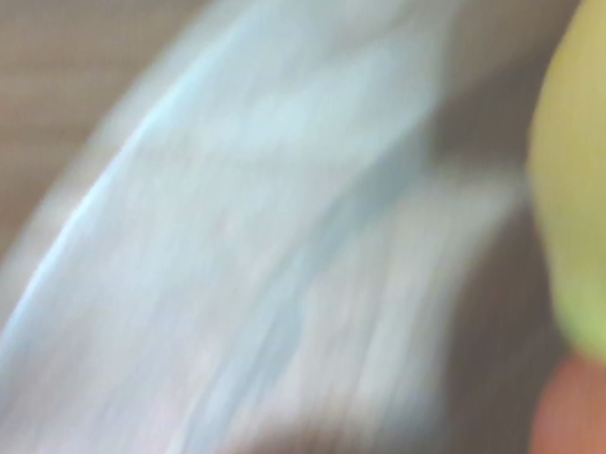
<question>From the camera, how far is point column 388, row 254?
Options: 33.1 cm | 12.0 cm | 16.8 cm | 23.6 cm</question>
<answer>23.6 cm</answer>
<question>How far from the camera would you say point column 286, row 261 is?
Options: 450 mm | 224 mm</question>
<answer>224 mm</answer>
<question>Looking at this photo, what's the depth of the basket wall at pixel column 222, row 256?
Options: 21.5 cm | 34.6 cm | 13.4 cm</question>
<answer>21.5 cm</answer>
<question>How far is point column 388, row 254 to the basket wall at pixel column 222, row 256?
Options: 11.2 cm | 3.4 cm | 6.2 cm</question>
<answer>3.4 cm</answer>
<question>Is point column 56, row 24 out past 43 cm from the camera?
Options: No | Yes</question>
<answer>No</answer>
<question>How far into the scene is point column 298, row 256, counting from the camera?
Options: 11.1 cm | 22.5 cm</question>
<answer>22.5 cm</answer>
